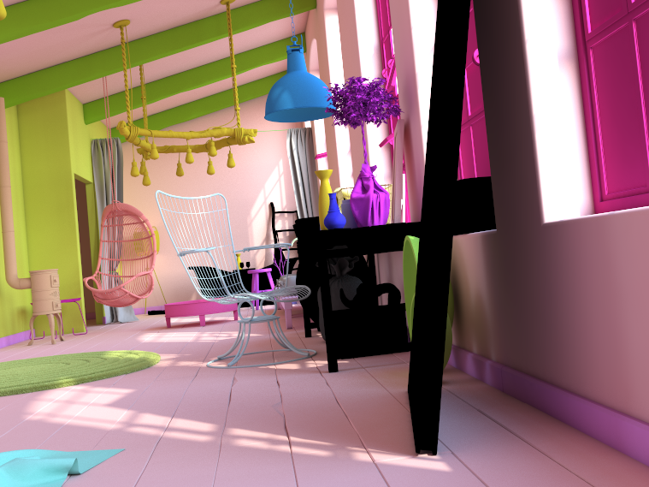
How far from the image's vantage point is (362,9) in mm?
6569

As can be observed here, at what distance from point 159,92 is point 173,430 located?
882 cm

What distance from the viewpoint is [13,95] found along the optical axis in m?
9.15

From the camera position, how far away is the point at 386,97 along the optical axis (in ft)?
15.0

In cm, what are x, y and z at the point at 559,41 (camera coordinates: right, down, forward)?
(86, -74, 273)

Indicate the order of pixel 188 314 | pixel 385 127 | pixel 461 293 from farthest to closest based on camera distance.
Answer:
pixel 188 314 → pixel 385 127 → pixel 461 293

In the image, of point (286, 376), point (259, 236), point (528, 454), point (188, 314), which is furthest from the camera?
point (259, 236)

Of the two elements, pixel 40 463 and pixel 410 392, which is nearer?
pixel 40 463

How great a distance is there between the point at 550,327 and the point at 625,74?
3.03ft

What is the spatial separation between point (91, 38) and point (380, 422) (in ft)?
23.5

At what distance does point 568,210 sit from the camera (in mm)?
2716

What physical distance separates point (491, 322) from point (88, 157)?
29.8ft

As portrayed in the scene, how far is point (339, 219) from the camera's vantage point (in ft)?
14.7

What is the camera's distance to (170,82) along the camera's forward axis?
1132 cm

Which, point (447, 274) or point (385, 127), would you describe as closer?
point (447, 274)

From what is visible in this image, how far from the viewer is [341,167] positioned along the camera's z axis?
8851mm

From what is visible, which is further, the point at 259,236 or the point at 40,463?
the point at 259,236

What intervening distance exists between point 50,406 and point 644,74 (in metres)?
3.38

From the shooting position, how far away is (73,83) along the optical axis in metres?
9.23

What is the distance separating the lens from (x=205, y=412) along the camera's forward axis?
3.55 meters

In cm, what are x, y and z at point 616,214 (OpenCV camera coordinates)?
(84, -8, 215)

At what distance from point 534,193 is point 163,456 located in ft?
5.41

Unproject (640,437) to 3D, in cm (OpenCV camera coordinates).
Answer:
(87, 54, 208)
